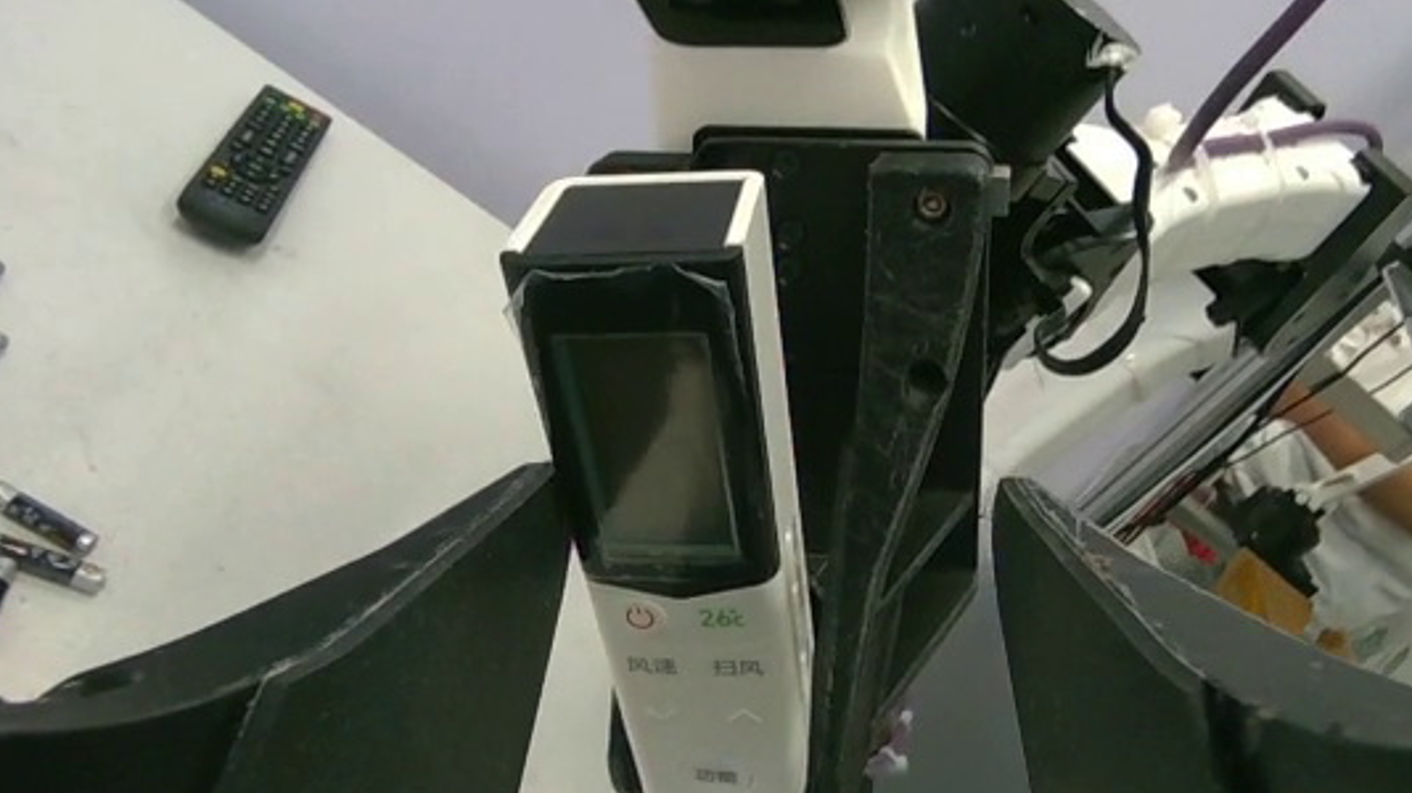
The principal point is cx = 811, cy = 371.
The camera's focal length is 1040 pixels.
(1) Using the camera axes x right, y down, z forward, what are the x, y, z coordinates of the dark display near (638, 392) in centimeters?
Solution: [-2.2, 0.3, 13.0]
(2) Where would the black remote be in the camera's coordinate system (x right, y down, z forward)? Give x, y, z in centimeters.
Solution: [-32.7, -10.1, 58.9]
